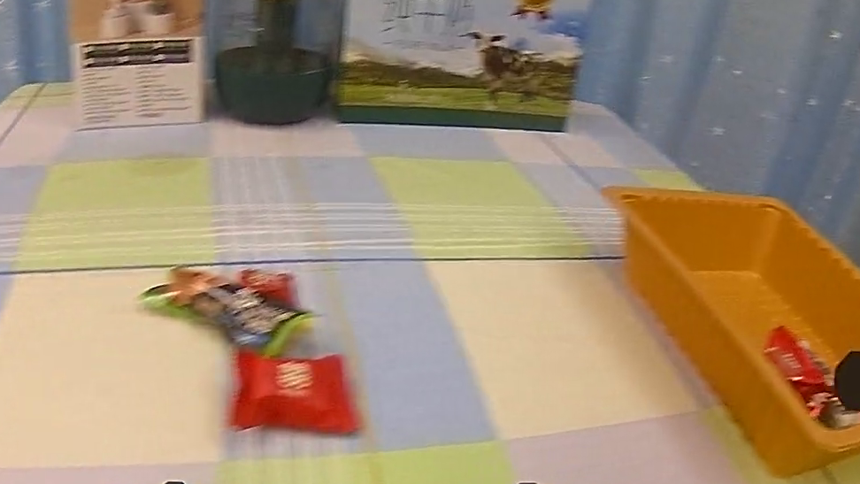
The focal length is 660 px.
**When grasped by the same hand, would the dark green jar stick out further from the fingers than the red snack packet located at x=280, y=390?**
Yes.

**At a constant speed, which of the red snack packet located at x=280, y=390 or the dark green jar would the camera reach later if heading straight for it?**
The dark green jar.

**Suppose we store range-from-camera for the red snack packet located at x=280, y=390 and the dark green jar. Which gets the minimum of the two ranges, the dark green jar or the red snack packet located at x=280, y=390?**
The red snack packet.

